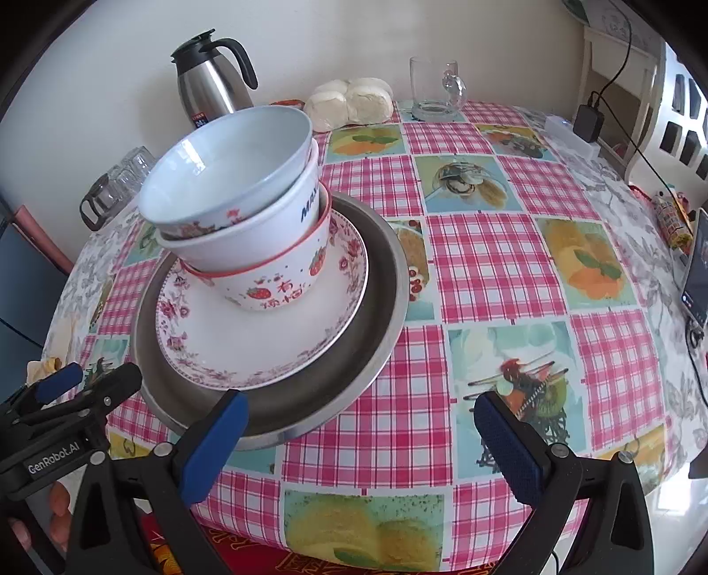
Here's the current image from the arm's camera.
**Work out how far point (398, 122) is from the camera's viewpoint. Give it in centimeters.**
38.1 cm

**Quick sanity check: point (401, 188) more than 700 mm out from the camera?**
no

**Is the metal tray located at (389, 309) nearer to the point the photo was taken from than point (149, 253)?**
yes

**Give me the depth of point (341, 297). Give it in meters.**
0.195 m

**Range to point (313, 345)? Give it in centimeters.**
17.7 cm

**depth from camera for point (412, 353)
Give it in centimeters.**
20.3 cm

